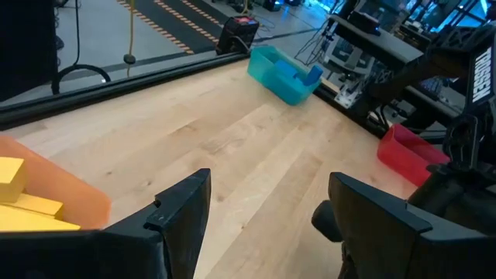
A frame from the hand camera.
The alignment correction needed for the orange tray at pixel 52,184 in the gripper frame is 21 centimetres left and 7 centimetres down.
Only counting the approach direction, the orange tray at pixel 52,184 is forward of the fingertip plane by 13 centimetres.
